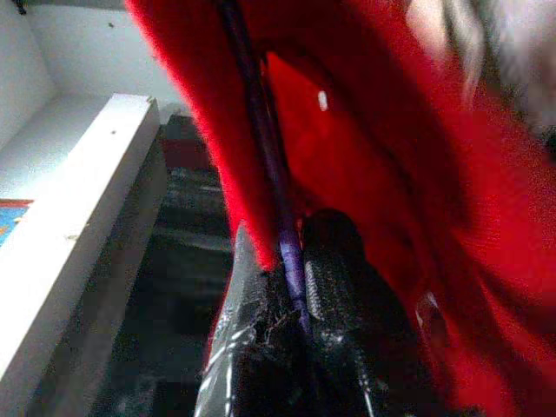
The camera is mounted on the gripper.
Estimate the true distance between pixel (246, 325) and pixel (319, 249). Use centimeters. Around 2.1 cm.
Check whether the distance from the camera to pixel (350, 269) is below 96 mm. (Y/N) Y
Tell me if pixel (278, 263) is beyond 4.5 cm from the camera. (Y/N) Y
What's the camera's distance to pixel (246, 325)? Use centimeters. That's 6.0 cm.
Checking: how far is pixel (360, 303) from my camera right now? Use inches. It's roughly 2.4 in from the lens.
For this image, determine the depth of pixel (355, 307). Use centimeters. It's 6.1 cm away.
